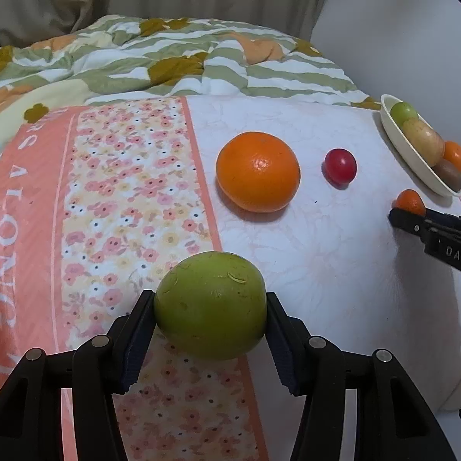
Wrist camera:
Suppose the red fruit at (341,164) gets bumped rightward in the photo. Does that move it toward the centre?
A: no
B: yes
A
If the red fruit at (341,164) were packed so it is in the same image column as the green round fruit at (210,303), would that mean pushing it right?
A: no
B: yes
A
